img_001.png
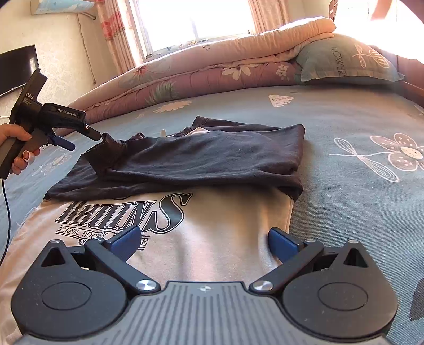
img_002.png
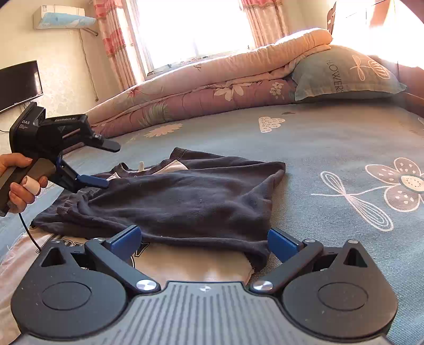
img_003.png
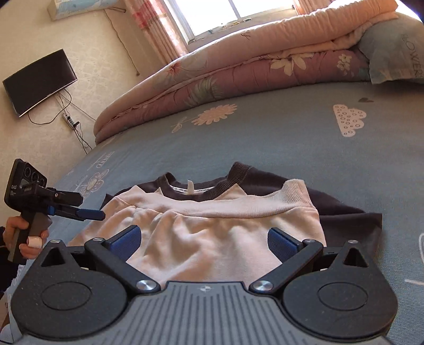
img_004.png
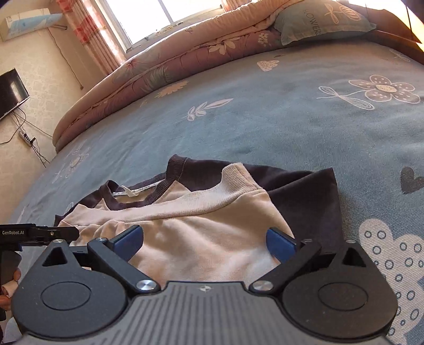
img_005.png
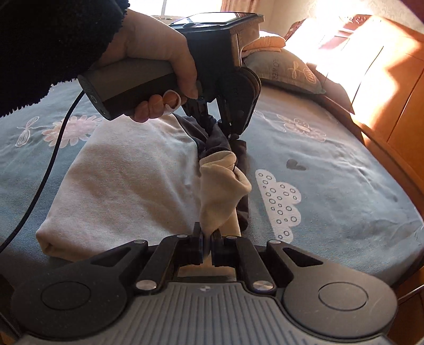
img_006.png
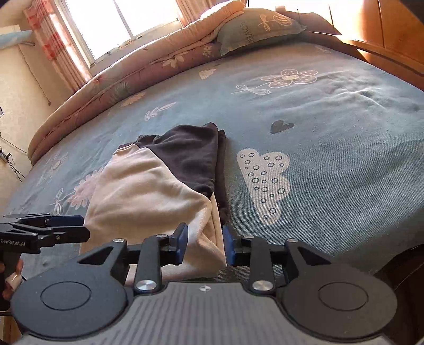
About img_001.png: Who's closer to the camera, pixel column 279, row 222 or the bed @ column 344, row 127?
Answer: Pixel column 279, row 222
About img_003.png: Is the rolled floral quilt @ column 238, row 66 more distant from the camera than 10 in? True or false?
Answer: True
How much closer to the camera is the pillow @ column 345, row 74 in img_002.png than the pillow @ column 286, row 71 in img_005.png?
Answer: 14.0 in
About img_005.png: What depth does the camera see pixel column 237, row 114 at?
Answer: Approximately 7.8 in
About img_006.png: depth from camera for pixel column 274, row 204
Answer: Approximately 8.5 in
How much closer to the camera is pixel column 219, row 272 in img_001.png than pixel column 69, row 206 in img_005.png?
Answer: 1.0 in
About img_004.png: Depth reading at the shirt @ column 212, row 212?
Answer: Approximately 7.1 in
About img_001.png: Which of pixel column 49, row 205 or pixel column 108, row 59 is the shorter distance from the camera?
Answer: Pixel column 49, row 205
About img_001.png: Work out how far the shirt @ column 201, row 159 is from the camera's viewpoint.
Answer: Approximately 10.2 in
